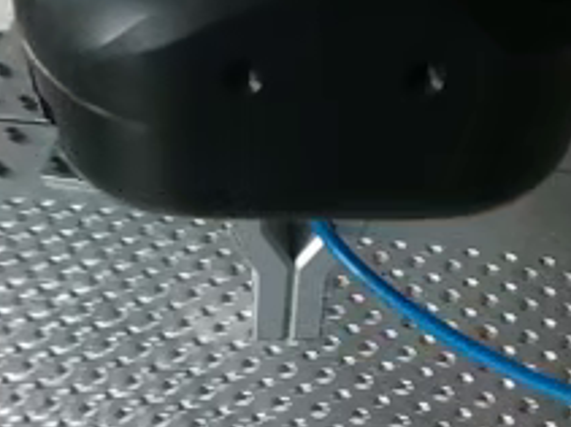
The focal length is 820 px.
1. Depth-wise, how much farther is the point at (12, 133) than the point at (93, 274)?
Around 7.5 centimetres.
2. Need the closer of the point at (317, 406) and the point at (1, 68) to the camera.
The point at (317, 406).
3. Is the gap between the camera and the point at (179, 409) smaller than 29 centimetres?
No.
4. Tell me how far it is between the point at (12, 133) and the point at (1, 68).
Around 6.7 centimetres.
5. At what distance from the camera does the point at (369, 314) appear?
Around 45.1 centimetres.
6. If I'm looking through this camera, how far away is the point at (179, 333)?
Around 44.7 centimetres.
